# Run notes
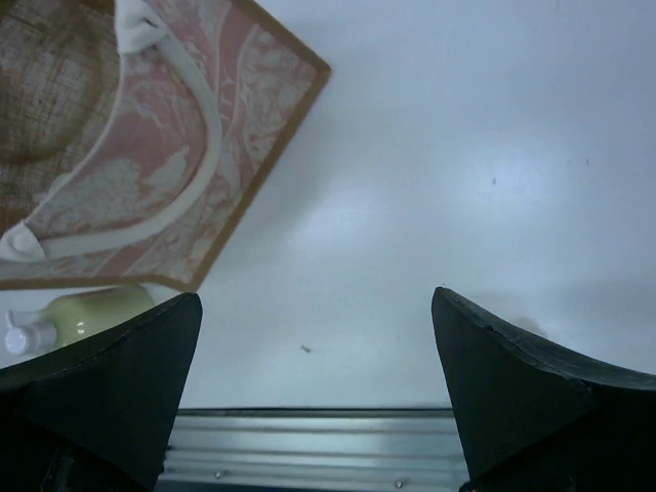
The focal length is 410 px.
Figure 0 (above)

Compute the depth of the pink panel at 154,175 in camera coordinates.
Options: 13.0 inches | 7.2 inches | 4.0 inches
13.0 inches
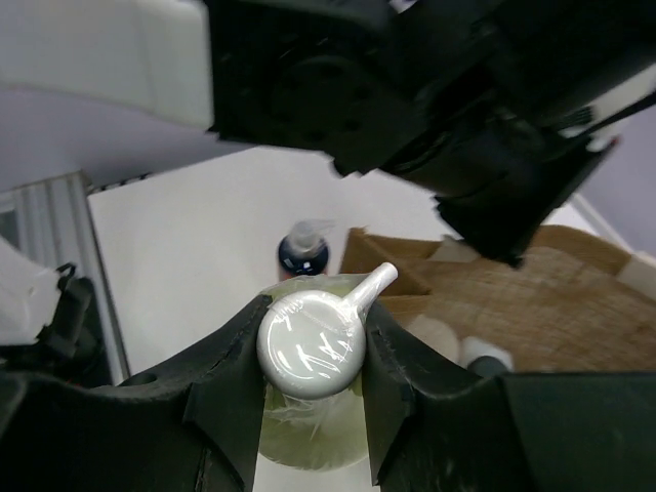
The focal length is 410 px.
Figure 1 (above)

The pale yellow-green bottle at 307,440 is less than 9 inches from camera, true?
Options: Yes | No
Yes
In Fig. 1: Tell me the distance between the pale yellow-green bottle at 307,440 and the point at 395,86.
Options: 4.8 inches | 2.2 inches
4.8 inches
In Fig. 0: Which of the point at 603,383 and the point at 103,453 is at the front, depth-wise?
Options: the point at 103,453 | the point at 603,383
the point at 603,383
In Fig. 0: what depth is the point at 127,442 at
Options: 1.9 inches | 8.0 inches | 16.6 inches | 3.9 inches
3.9 inches
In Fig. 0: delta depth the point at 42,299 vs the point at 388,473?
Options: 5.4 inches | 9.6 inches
5.4 inches
